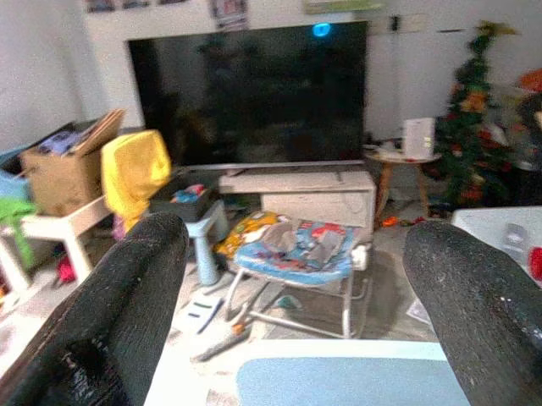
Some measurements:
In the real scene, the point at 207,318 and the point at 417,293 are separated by one hundred twenty-eight centimetres, point to point.
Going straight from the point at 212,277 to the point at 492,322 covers one hundred forty-three centimetres.
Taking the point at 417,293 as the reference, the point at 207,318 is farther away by one hundred eighteen centimetres.
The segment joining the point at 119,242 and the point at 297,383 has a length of thirty-seven centimetres.
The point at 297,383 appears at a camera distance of thirty-nine centimetres.
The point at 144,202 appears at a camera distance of one hundred thirty-eight centimetres.
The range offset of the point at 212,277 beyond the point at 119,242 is one hundred thirty-five centimetres.
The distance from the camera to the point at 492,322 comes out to seven centimetres.
